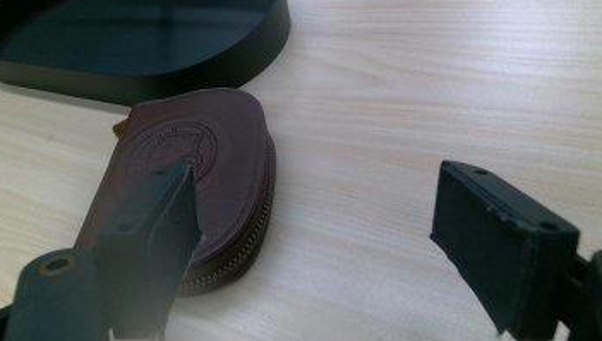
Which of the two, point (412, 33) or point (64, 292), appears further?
point (412, 33)

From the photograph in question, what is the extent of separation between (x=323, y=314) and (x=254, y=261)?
0.127ft

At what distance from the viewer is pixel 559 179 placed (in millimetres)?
170

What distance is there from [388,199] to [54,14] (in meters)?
0.374

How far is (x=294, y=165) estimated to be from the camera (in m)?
0.197

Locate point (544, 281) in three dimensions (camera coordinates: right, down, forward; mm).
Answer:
(44, 20, 69)

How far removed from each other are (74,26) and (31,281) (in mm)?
350

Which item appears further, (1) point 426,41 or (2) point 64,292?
(1) point 426,41

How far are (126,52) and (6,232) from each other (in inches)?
6.18

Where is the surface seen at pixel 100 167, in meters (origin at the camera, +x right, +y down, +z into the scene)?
(-0.121, -0.002, 0.218)

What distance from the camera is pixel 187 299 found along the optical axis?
162 millimetres

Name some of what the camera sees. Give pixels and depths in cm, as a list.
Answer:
- pouch (203, 168): 16.9 cm

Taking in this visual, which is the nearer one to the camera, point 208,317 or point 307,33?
point 208,317

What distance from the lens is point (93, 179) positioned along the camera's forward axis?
21.3cm

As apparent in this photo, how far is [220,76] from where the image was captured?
0.226 metres

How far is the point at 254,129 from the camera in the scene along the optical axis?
0.181 meters

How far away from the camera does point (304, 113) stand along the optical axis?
21.7 cm

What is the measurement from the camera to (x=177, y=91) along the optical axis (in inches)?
8.87
